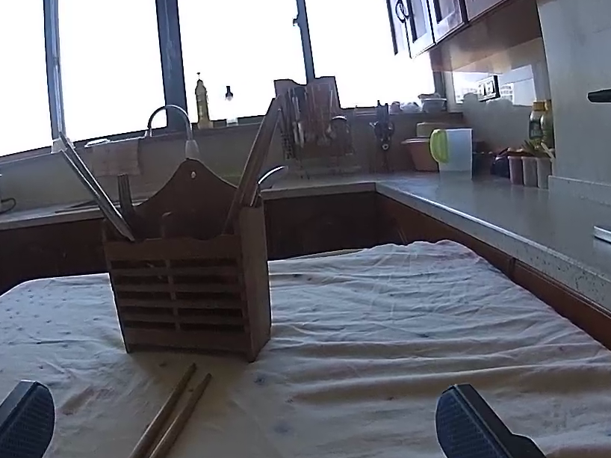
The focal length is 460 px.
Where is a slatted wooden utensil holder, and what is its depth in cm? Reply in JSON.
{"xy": [188, 286], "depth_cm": 42.0}
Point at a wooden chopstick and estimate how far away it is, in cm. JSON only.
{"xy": [155, 428], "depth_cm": 30.9}
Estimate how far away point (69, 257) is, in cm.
160.0
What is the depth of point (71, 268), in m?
1.609
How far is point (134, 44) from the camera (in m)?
2.152
